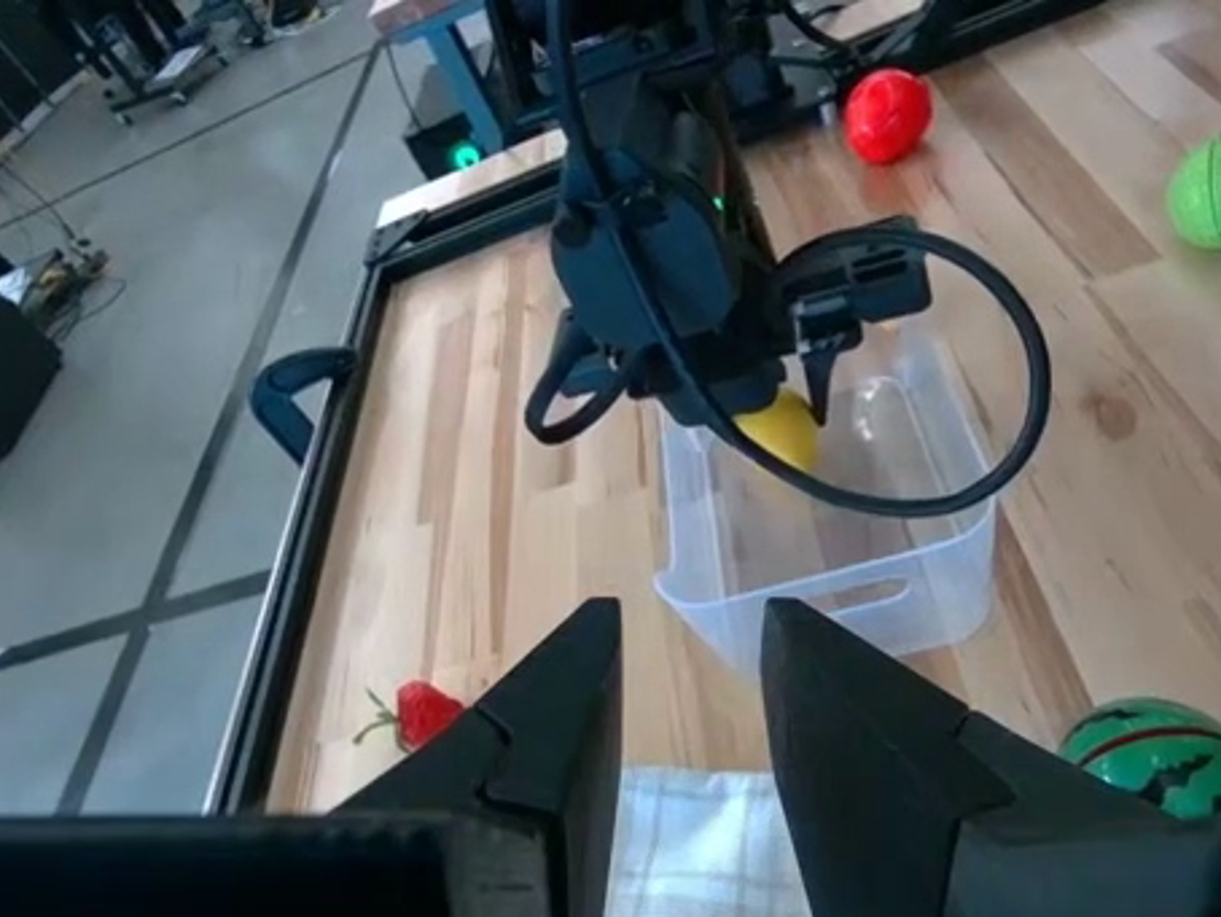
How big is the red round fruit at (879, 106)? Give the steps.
True size ≈ 5.8 cm
Endpoints: (858, 85), (915, 142)
Apparent size = √((915 - 858)² + (142 - 85)²) = 81 px
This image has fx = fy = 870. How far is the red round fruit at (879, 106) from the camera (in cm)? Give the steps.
Depth = focal length × true size / apparent size = 870 × 5.8 / 81 = 62.3 cm
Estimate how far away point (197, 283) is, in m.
3.753
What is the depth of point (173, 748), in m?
1.915
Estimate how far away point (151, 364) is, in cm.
338.5
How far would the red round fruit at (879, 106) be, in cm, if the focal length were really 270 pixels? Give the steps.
Depth = focal length × true size / apparent size = 270 × 5.8 / 81 = 19.3 cm
